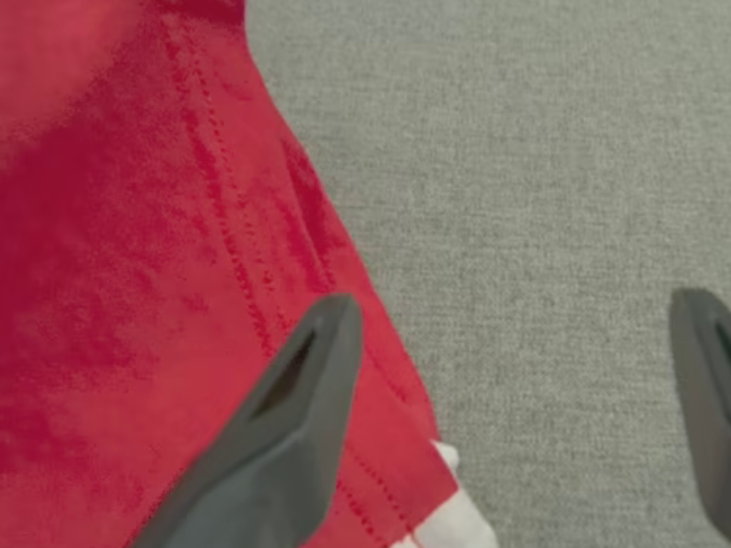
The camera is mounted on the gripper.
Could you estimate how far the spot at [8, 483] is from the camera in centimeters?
That's 14.6 cm.
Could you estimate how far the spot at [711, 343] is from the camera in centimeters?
That's 9.1 cm.
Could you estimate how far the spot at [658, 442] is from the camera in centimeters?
That's 15.1 cm.
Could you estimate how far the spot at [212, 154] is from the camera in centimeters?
That's 16.9 cm.
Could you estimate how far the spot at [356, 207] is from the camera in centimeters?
That's 19.8 cm.
